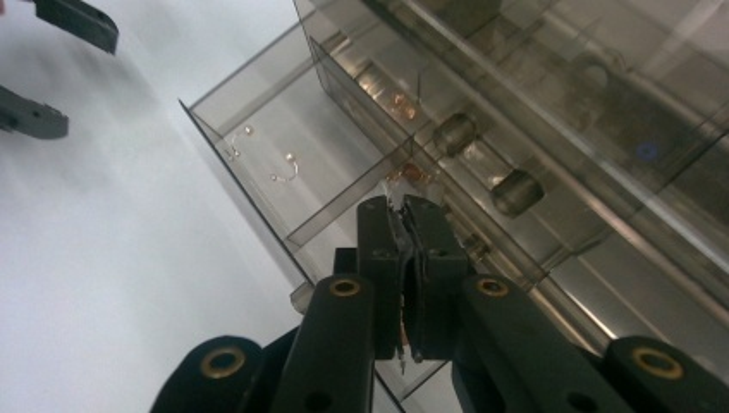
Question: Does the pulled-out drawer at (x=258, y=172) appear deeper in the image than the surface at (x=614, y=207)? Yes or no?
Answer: Yes

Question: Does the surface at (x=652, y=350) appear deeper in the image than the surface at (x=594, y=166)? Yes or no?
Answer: No

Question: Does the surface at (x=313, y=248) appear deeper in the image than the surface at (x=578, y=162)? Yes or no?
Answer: Yes

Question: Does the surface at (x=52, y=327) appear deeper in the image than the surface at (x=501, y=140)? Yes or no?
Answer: Yes

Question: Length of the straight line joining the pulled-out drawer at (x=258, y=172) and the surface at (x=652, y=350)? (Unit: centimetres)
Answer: Approximately 19.7cm

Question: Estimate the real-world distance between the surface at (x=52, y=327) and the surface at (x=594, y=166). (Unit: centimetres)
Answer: Approximately 26.5cm

